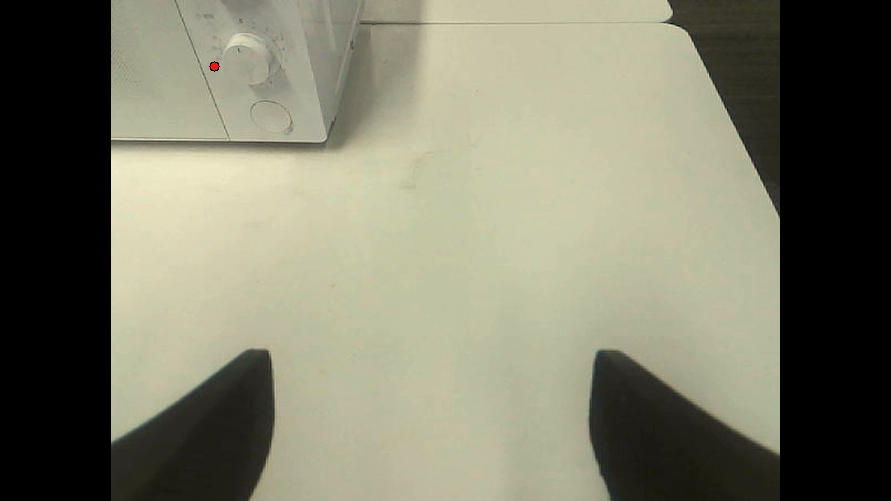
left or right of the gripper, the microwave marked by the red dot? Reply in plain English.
The side of the gripper that the microwave marked by the red dot is on is the left.

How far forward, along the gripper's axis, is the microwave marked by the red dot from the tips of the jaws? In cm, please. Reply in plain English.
Along the tool axis, the microwave marked by the red dot sits beyond the tool tip by 39.0 cm.

